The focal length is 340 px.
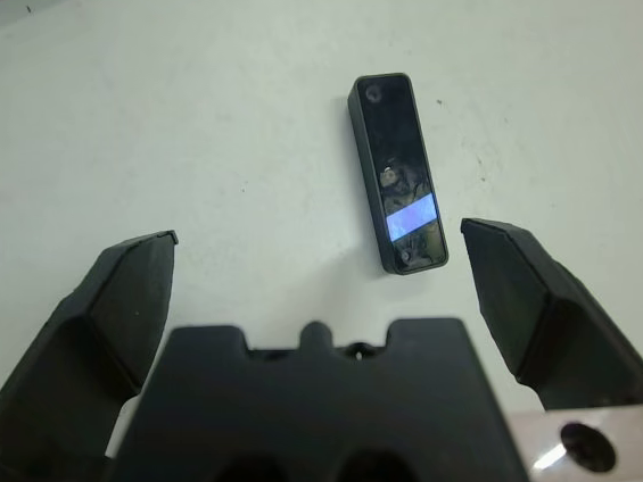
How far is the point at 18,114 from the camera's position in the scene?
5.29 inches

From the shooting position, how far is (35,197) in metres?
0.13

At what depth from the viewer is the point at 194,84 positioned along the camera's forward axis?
15.0 centimetres

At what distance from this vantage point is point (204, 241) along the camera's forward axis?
0.476ft

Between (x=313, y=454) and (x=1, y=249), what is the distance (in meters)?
0.15

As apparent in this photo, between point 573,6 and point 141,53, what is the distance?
0.24 metres

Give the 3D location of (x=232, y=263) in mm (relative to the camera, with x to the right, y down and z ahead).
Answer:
(-39, 10, 147)

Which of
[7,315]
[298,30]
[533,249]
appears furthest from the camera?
[298,30]

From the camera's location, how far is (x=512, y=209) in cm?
18.0

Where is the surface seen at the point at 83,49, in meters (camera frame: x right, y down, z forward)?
(-0.100, -0.080, 0.142)

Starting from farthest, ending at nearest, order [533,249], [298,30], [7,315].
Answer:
[298,30] → [7,315] → [533,249]

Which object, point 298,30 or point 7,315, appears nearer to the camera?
point 7,315

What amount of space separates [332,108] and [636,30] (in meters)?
0.22

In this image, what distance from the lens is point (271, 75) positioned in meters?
0.16

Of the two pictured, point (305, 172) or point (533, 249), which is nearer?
point (533, 249)

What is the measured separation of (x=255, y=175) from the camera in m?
0.15

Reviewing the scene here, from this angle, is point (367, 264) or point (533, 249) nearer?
point (533, 249)

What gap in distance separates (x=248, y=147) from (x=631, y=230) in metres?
0.22

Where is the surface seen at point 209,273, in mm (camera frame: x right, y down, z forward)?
(-48, 14, 144)

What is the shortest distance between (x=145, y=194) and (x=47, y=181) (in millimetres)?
37

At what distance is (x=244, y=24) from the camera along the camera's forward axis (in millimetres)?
157

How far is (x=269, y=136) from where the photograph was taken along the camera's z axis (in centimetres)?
15.5

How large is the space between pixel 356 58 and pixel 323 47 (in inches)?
0.67
